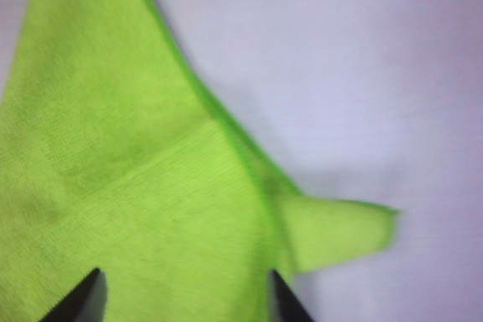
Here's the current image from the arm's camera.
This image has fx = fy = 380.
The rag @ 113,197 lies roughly 9 cm from the fingertips.
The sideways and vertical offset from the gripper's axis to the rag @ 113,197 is 4 cm left and 4 cm down.
